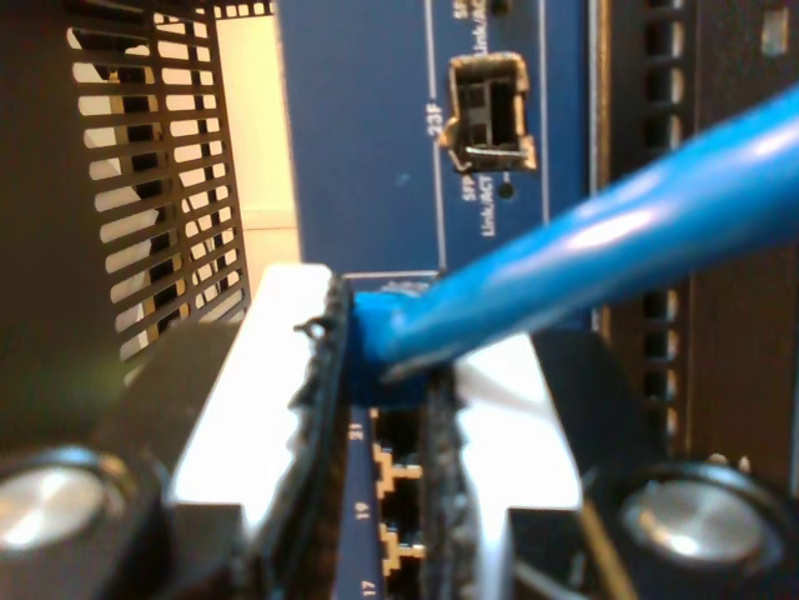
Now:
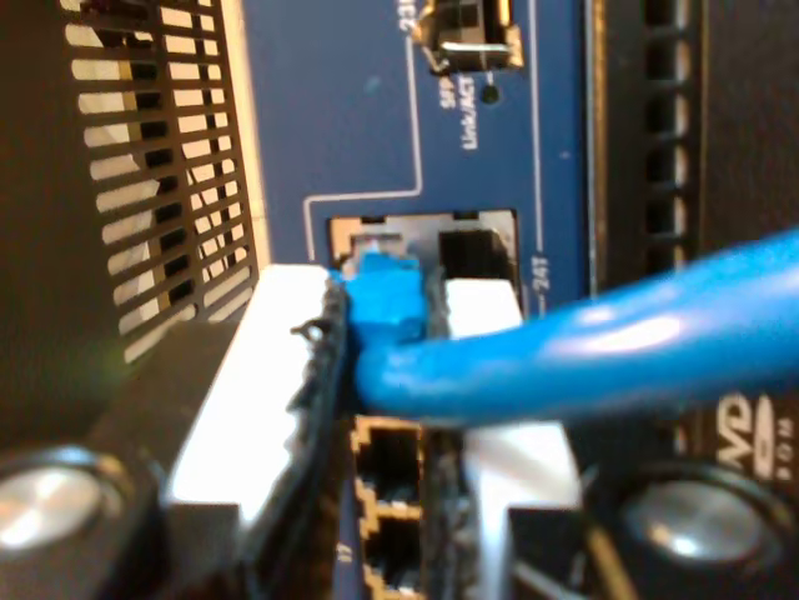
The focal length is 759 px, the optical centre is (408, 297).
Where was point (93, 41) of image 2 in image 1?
[99, 78]
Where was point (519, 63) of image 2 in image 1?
[533, 165]
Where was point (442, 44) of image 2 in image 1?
[465, 148]
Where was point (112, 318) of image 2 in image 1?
[115, 344]
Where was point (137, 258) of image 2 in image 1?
[137, 286]
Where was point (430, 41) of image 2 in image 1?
[454, 145]
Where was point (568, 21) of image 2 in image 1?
[575, 132]
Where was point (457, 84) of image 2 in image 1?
[477, 181]
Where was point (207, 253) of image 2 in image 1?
[202, 277]
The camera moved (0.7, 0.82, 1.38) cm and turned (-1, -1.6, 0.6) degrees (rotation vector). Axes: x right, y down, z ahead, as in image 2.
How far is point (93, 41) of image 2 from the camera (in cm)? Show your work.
In image 1: (99, 78)
Lens distortion: small
Without the rotation = (99, 78) rotated by (1, 1.6, -0.6) degrees = (120, 69)
Parallax in y = 69 - 41 = 28 px
Pixels from centre = 69 - 297 = -228 px
Depth = (focal length * move down - pixels from centre * move ahead) / parallax = (759 * 0.82 - (-228) * 1.38) / 28 = (622.38 - (-314.64)) / 28 = 937.02 / 28 = 33.5 cm
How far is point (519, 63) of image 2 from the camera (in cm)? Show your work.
In image 1: (533, 165)
Lens distortion: small
Without the rotation = (533, 165) rotated by (1, 1.6, -0.6) degrees = (554, 149)
Parallax in y = 149 - 63 = 86 px
Pixels from centre = 149 - 297 = -148 px
Depth = (focal length * move down - pixels from centre * move ahead) / parallax = (759 * 0.82 - (-148) * 1.38) / 86 = (622.38 - (-204.24)) / 86 = 826.62 / 86 = 9.6 cm
